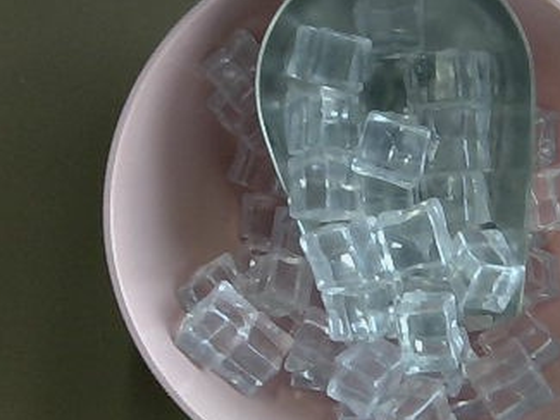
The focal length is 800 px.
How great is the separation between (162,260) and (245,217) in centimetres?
5.2

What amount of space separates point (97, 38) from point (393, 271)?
0.637 ft

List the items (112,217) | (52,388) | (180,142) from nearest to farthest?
(112,217), (180,142), (52,388)

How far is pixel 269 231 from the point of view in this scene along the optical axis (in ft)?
1.12

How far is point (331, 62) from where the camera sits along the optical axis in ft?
0.96

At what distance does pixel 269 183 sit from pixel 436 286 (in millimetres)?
96

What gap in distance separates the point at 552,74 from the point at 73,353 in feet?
0.81

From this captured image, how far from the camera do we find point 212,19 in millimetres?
298

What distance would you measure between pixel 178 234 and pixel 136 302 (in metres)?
0.05

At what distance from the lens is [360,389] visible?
29.7cm

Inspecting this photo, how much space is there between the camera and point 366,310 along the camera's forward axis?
0.29 meters

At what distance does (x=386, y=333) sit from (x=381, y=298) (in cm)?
1.3

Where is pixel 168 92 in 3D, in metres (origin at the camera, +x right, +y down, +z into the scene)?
(-0.042, -0.044, 0.304)

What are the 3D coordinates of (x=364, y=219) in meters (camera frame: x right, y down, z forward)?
(0.031, 0.003, 0.291)

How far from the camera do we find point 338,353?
1.005ft

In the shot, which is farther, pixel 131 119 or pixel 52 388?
pixel 52 388

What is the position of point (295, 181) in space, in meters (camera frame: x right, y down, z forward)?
(0.006, -0.010, 0.295)

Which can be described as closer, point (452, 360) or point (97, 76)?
point (452, 360)

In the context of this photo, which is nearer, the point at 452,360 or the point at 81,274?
the point at 452,360

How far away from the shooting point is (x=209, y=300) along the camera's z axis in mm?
309

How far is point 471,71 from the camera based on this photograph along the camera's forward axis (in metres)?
0.29

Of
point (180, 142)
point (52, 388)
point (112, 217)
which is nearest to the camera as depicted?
point (112, 217)

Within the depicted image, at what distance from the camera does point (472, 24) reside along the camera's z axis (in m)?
0.28
